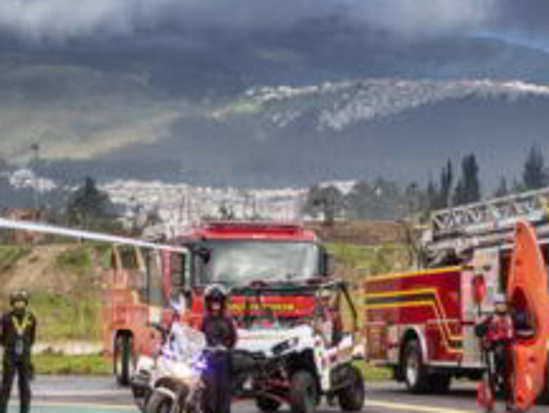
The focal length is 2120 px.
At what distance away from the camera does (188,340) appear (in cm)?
2256

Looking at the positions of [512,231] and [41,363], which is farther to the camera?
[41,363]

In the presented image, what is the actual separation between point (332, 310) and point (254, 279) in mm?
2504

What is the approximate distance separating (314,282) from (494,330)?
6.42 meters

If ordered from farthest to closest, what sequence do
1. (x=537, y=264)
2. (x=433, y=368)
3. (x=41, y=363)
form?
(x=41, y=363), (x=433, y=368), (x=537, y=264)

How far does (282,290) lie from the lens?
3554 cm

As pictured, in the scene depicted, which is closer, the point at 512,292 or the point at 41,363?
the point at 512,292

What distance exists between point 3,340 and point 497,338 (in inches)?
290

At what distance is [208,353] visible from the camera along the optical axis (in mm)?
22860

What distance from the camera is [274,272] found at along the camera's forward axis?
36788 millimetres

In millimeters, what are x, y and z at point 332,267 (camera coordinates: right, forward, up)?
(964, 36989, -1038)

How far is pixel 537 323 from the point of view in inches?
1129

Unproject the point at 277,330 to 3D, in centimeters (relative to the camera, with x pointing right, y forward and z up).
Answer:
(2, 2809, -162)

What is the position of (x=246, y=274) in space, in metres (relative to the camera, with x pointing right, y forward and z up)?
(-0.49, 36.77, -1.17)

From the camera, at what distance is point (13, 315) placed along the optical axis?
26.0 meters

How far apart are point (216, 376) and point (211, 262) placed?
14.0m

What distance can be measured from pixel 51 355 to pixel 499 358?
82.5 feet

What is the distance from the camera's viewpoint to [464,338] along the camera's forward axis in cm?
3329

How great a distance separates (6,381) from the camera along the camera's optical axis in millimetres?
25723

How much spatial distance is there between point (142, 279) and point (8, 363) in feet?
47.5

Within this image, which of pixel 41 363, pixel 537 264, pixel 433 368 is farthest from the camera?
pixel 41 363

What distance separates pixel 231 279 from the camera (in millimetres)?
36663
